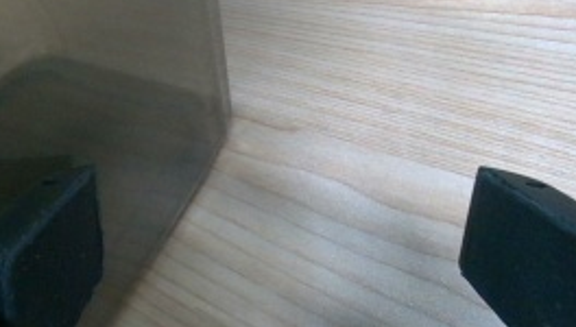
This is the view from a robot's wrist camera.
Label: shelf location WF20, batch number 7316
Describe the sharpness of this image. The image is rather soft and grainy, with little fine detail.
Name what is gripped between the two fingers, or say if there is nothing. Nothing is gripped
Between point x=193, y=131 and the table at x=448, y=51, which is nearer the lens? Answer in a sentence. Of the table at x=448, y=51 and point x=193, y=131, nearest the camera position is point x=193, y=131.
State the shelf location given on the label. The shelf location is WF20.
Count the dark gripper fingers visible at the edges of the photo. Two
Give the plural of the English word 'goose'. Geese
